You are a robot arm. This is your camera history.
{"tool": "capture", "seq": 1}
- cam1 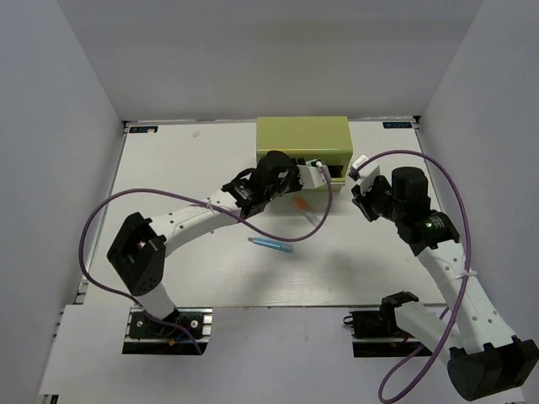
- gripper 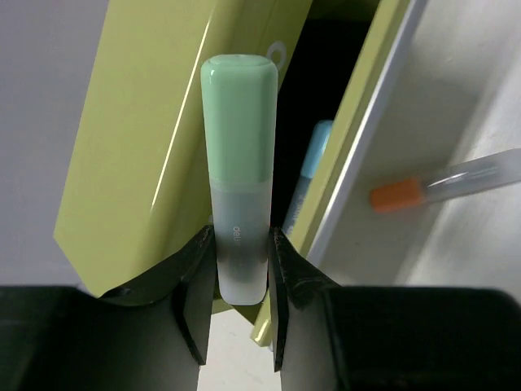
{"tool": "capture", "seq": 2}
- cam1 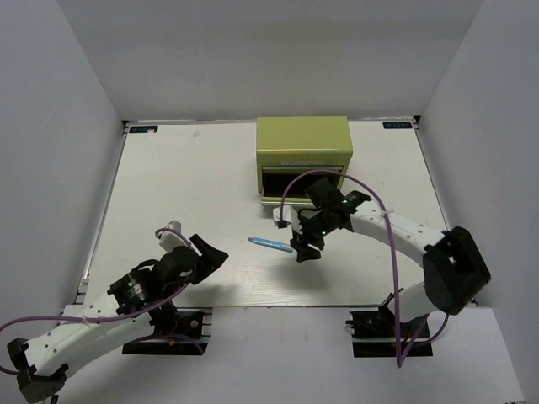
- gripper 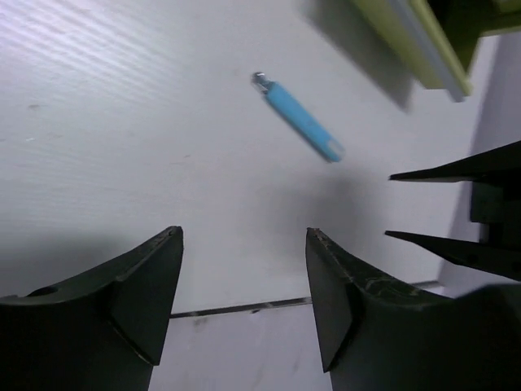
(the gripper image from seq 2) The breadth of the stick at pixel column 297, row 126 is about 20 mm.
